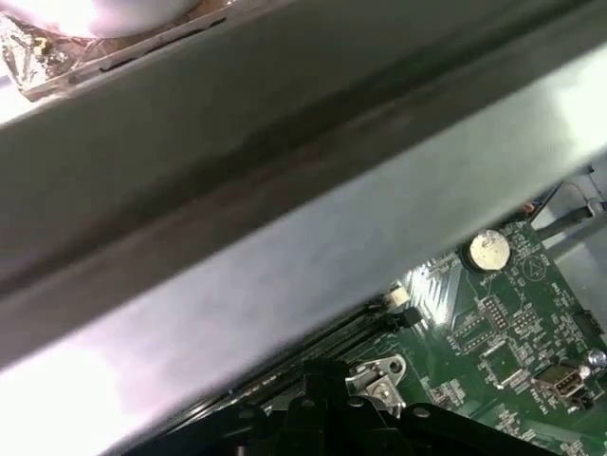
In this image, the depth of pixel x=558, y=365 is roughly 0.175m.
The camera depth at pixel x=565, y=289 is 0.185m.
In this image, the depth of pixel x=505, y=364 is roughly 0.176m.
